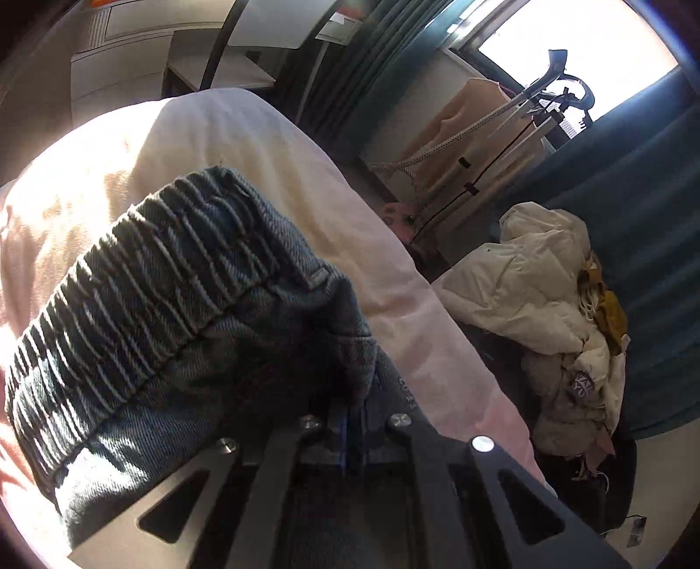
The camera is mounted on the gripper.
The depth of the point at (329,249) is 19.2 cm.
The point at (253,174) and the point at (158,144) sit about 8.9 cm from each other.
From the viewpoint of this photo, the point at (158,144) is 14.4 cm away.
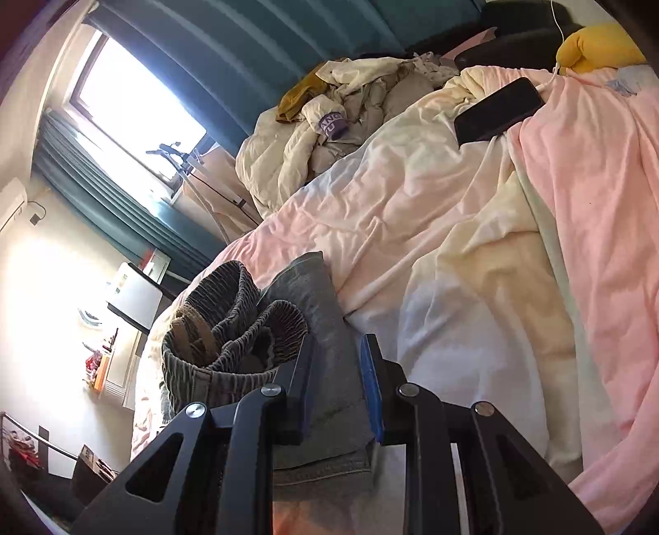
The depth of the point at (271,208) is 92.1 cm.
The point at (400,354) and the point at (364,220) sit about 16.9 cm from each other.
From the viewpoint of this photo, the point at (364,220) is 30.2 cm away.
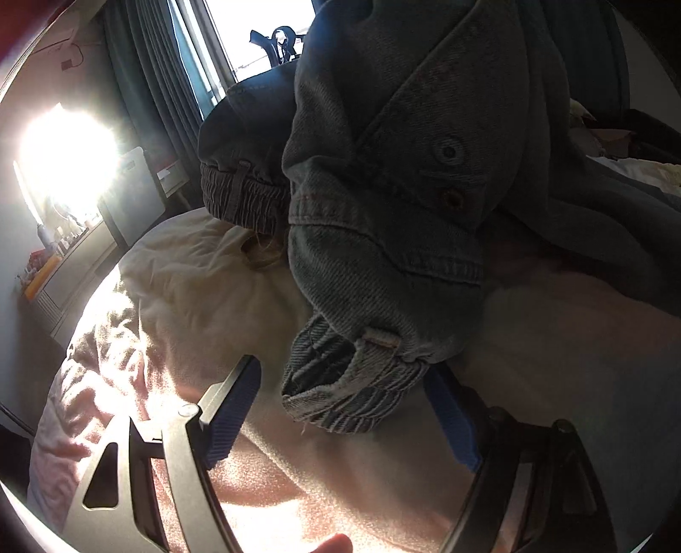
The depth of the point at (246,440) is 13.8 cm.
The point at (477,373) and the point at (246,440) sit about 14.5 cm from each other.
From the viewpoint of this photo, the point at (455,460) is 10.2 cm away.
